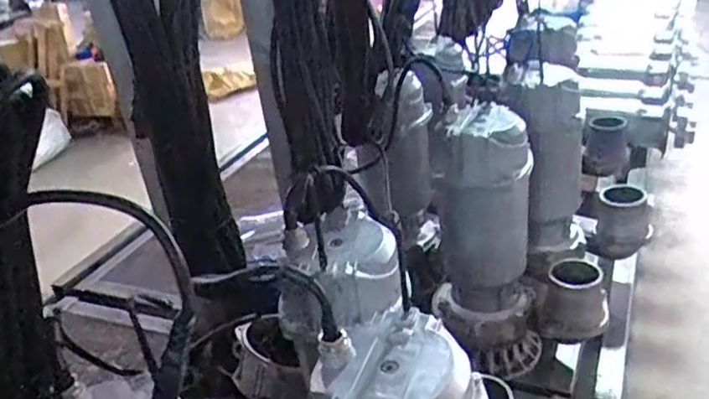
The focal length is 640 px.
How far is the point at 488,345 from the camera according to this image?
0.93 m

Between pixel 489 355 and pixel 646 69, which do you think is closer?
pixel 489 355

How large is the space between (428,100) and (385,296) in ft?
1.91

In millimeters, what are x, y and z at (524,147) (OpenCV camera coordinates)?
(222, -68, 832)

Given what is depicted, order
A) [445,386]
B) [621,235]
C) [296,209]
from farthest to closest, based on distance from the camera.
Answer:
[621,235] → [296,209] → [445,386]

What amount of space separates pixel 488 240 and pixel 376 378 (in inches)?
16.77

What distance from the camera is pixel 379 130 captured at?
955mm

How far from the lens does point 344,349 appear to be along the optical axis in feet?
1.56

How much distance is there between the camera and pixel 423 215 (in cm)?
121.0

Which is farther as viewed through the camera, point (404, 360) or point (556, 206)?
point (556, 206)

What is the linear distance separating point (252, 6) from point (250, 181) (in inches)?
47.45

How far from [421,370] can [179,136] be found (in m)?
0.28

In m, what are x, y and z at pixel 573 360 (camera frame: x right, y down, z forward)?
(0.332, 0.243, 0.964)

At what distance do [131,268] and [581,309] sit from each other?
1.01 metres

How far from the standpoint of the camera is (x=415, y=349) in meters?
0.48

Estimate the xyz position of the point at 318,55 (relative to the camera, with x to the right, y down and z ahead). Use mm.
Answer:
(-41, -161, 710)

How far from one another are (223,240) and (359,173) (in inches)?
17.87

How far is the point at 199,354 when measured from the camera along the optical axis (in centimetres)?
99.9

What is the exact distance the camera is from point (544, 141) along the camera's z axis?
929 mm

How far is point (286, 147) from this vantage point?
77.7cm

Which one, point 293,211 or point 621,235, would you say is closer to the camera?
point 293,211

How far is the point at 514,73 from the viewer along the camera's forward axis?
1.00m

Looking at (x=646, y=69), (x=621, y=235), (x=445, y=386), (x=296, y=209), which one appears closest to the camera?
(x=445, y=386)
